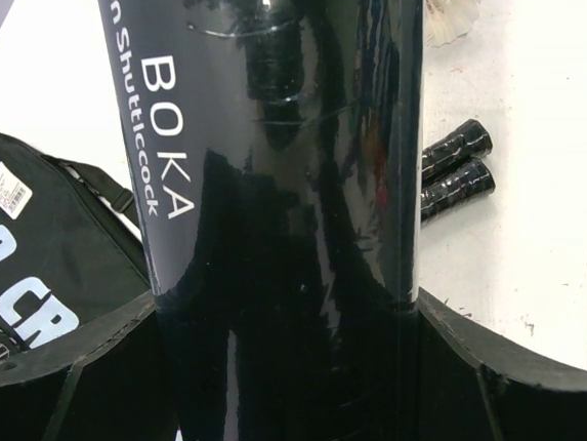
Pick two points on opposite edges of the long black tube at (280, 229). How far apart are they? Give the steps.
Physical size ≈ 6.5 cm
Edges: (142, 229), (416, 229)
Size in the image = 416 - 142 = 274 px
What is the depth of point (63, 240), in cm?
41.4
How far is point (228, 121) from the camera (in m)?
0.088
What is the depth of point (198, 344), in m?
0.106
